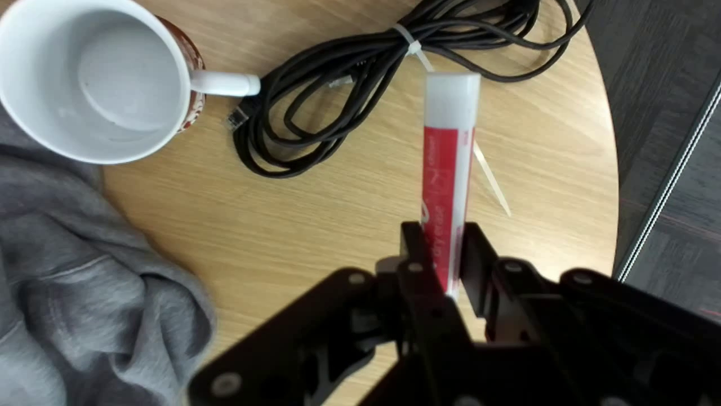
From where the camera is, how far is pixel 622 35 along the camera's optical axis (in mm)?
1099

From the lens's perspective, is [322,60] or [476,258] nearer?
[476,258]

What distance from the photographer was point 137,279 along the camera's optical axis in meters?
0.290

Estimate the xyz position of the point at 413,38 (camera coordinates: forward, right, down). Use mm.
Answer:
(308, 37, -124)

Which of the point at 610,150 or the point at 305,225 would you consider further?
the point at 610,150

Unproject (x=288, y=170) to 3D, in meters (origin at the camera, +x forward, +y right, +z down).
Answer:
(0.317, -0.058, -0.026)

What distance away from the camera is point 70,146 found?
227mm

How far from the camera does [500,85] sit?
37.2cm

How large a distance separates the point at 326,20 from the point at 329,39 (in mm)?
14

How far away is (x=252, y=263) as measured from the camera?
36.3 cm

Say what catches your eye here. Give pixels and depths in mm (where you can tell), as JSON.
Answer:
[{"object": "cup", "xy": [118, 84], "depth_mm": 292}, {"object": "table", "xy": [315, 220], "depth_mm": 366}, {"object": "black coiled cable", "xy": [337, 51]}, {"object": "marker", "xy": [448, 164], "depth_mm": 142}]

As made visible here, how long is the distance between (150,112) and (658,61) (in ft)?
4.368

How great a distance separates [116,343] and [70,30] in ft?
0.681

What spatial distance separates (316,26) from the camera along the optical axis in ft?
1.060

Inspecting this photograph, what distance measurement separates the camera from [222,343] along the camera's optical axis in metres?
0.379

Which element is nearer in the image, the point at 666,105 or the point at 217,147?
the point at 217,147

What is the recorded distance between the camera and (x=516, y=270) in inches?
4.94

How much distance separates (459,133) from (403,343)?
0.070 metres
